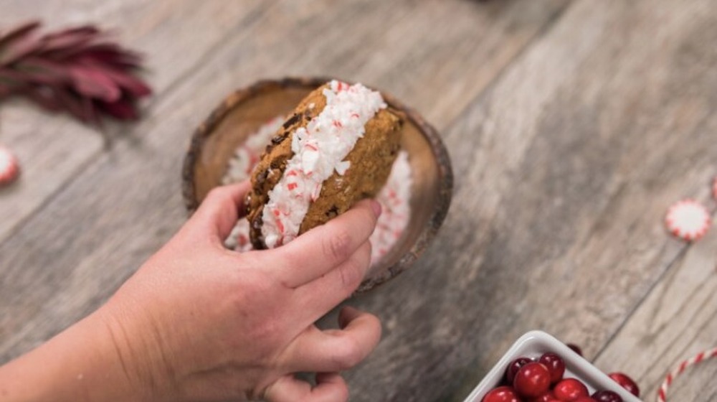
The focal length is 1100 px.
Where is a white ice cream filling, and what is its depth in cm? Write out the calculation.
Location: (317, 158)
Opposite edges: (264, 242), (362, 86)
Span in pixels = sqrt((362 - 264)^2 + (242 - 86)^2) = 184 px
Real span: about 8.8 cm
Distance = focal length * real span / span in pixels = 1100 * 8.8 / 184 = 52.6 cm
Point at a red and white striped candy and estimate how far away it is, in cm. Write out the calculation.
Location: (687, 220)
Opposite edges: (665, 216), (710, 224)
Span in pixels = sqrt((710 - 665)^2 + (224 - 216)^2) = 46 px
Real span: about 2.6 cm
Distance = focal length * real span / span in pixels = 1100 * 2.6 / 46 = 62.2 cm
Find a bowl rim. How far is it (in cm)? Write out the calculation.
Location: (315, 83)
Opposite edges: (205, 120), (448, 204)
Span in pixels = sqrt((448 - 205)^2 + (204 - 120)^2) = 257 px
Real span: about 13.5 cm
Distance = focal length * real span / span in pixels = 1100 * 13.5 / 257 = 57.8 cm
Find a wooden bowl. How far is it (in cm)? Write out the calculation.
Location: (283, 102)
Opposite edges: (201, 123), (449, 203)
Span in pixels = sqrt((449 - 201)^2 + (203 - 123)^2) = 261 px
Real span: about 14.0 cm
Distance = focal length * real span / span in pixels = 1100 * 14.0 / 261 = 59.0 cm
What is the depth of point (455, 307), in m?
0.605
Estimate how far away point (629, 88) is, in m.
0.674
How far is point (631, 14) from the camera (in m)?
0.705
